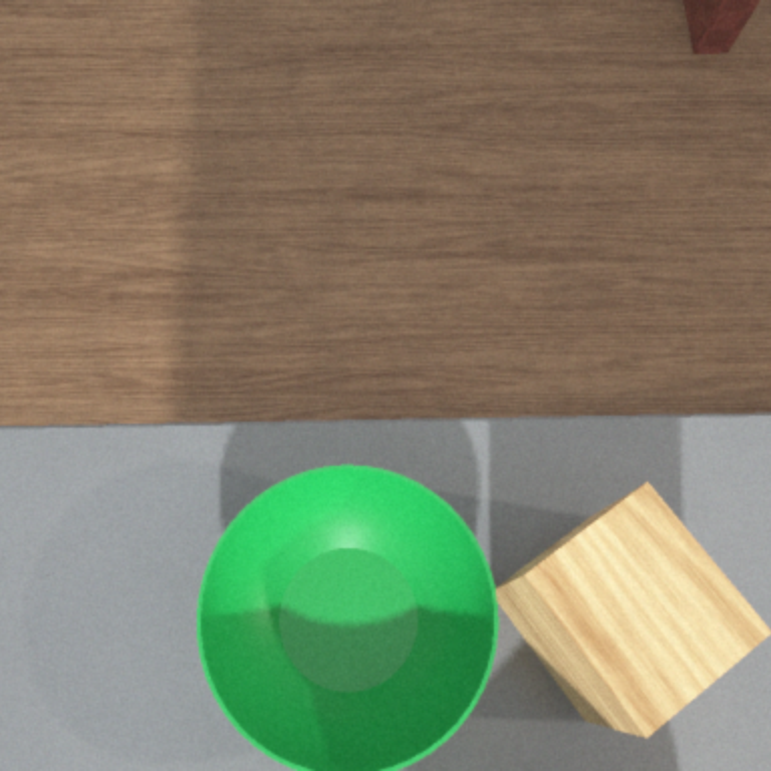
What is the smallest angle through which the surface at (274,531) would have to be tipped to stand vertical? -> Around 37°.
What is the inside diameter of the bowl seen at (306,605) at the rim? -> Around 10.8 cm.
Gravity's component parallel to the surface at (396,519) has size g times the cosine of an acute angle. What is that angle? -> Around 40°.
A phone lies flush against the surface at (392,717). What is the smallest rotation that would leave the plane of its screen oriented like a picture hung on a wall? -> Around 43°.
